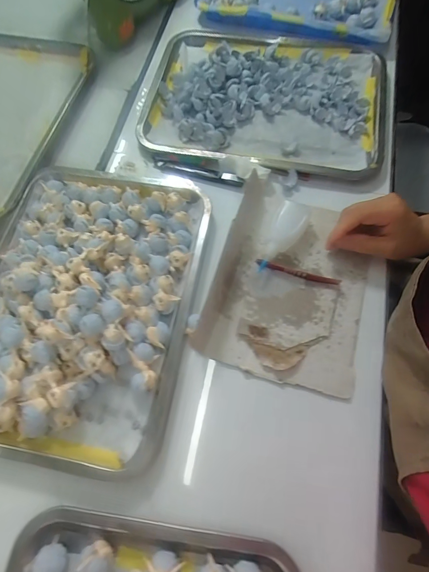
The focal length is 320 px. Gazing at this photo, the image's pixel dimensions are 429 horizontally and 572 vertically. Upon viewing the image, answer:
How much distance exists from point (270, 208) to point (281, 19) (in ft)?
1.201

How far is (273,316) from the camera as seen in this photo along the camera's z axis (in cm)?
37.3

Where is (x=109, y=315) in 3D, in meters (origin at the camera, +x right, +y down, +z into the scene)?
(-0.112, 0.031, 0.339)

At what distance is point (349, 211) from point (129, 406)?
1.093 feet

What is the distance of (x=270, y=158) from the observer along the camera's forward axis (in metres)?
0.440

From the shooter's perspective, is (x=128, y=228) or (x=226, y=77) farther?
(x=226, y=77)

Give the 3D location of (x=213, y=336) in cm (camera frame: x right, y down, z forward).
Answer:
(-0.1, 5.8, 36.2)

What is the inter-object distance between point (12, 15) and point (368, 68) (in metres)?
0.596

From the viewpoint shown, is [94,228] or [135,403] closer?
[135,403]

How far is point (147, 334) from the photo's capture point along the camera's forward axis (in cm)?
35.0

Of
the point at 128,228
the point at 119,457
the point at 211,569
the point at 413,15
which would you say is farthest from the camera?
the point at 413,15

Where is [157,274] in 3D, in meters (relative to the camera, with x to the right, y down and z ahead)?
(-0.069, -0.014, 0.380)

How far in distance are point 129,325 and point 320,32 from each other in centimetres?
56.6

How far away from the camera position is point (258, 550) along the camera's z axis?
28.0cm

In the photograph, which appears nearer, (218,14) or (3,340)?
(3,340)

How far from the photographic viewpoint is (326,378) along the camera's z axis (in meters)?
0.343

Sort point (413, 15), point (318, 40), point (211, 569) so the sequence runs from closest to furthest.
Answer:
point (211, 569), point (318, 40), point (413, 15)

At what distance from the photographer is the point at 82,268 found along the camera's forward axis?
1.184 ft

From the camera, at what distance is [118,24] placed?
50.7 centimetres

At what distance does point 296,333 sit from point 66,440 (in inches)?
10.68

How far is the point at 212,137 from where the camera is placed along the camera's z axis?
0.451 meters

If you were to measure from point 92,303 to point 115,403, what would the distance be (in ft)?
0.367

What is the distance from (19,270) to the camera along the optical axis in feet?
1.159
